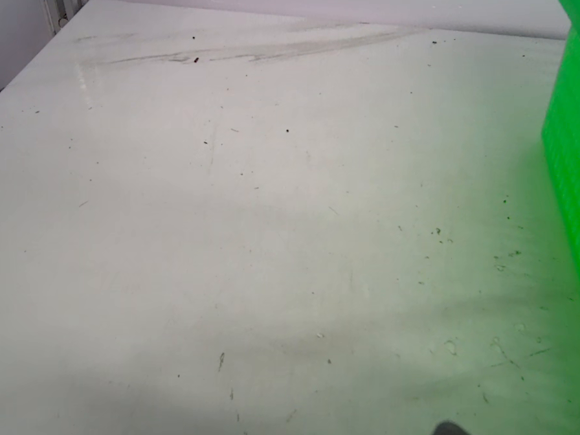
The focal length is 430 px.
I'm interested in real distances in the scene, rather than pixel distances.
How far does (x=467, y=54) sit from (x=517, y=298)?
8.50 inches

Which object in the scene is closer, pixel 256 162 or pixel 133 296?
pixel 133 296

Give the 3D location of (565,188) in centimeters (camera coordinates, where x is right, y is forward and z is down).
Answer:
(13.4, 24.7, -1.4)

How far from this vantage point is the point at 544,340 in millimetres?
209

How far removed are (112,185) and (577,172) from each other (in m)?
0.238

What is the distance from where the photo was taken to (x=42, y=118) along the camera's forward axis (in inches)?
11.16

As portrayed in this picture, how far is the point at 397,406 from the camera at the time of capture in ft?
0.601

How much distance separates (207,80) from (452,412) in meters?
0.250

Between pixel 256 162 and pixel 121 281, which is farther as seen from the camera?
pixel 256 162

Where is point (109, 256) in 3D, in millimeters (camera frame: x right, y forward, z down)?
(-94, 214, 19)

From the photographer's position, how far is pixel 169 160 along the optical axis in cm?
26.3

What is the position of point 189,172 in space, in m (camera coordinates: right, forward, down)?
(-0.063, 0.258, -0.026)

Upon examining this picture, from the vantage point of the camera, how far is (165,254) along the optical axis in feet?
0.714

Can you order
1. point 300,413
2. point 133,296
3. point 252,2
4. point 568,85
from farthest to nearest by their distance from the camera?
point 252,2, point 568,85, point 133,296, point 300,413

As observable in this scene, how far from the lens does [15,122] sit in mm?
278

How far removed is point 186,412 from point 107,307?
60 mm

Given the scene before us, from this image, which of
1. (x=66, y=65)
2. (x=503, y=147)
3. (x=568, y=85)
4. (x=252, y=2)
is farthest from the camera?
(x=252, y=2)

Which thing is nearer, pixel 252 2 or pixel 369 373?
pixel 369 373

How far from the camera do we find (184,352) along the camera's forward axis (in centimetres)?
18.6

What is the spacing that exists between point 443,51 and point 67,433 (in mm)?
356

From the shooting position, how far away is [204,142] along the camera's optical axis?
0.907 ft

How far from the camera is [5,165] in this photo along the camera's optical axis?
0.250 m

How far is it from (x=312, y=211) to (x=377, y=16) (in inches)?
9.92
